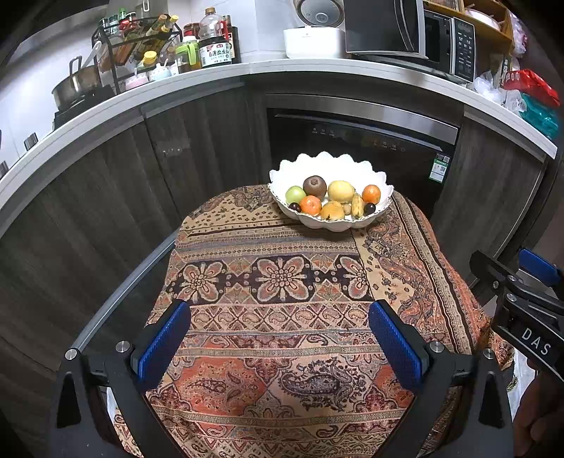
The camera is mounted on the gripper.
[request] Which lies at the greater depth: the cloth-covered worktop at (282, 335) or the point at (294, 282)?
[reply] the point at (294, 282)
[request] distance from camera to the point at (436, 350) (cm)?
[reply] approx. 6.1 cm
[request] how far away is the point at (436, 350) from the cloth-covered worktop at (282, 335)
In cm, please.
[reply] approx. 26.4 cm
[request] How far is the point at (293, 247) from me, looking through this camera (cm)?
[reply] approx. 42.5 cm
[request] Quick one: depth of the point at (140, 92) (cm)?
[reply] approx. 29.6 cm
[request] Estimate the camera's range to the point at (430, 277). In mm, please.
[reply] approx. 338 mm
